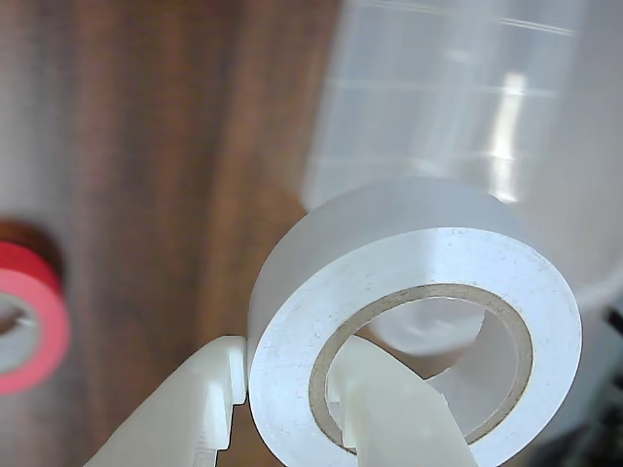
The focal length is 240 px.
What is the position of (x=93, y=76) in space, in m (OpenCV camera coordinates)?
(-0.122, -0.091, 0.137)

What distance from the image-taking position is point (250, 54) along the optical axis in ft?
0.501

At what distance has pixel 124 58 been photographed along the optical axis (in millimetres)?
138

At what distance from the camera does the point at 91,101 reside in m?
0.139

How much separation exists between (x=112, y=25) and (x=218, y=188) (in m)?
0.105

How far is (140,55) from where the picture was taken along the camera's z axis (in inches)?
5.49

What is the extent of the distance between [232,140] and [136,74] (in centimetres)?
6.3

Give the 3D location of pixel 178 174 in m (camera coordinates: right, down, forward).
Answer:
(-0.085, -0.040, 0.162)

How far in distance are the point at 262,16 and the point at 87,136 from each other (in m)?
0.130

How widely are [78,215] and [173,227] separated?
0.182 feet

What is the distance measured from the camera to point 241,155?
168mm

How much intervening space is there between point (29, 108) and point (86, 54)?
4.3cm

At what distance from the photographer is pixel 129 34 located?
0.445ft

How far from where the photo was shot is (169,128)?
153mm

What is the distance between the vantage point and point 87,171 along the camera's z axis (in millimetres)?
148

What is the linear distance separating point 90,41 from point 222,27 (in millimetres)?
74

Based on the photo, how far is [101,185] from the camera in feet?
0.498

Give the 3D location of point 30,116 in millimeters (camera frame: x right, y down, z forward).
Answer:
(-155, -66, 131)
